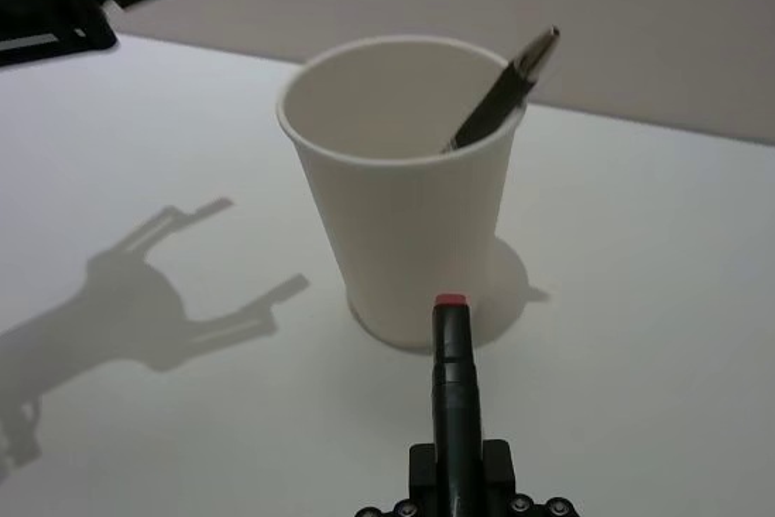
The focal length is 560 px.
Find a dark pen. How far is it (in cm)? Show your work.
Location: (501, 91)
Endpoints: (495, 82), (523, 104)
Size in the image = √((523 - 495)² + (104 - 82)²) = 36 px
Actual size ≈ 1.2 cm
Depth = focal length × actual size / size in the image = 560 × 1.2 / 36 = 18.7 cm
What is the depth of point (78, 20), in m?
0.145
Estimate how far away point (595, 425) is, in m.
0.240
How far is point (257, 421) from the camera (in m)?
0.240
